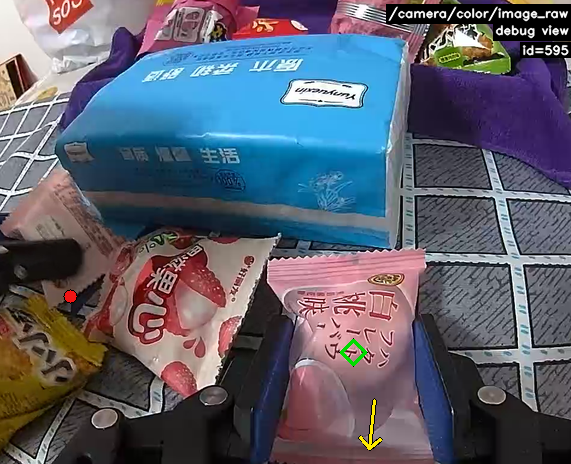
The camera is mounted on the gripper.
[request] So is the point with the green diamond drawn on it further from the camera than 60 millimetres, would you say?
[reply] yes
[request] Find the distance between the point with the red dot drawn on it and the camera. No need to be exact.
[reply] about 158 millimetres
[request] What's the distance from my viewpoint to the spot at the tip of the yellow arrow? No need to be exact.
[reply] about 90 millimetres
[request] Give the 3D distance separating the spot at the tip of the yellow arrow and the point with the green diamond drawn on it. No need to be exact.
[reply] about 29 millimetres
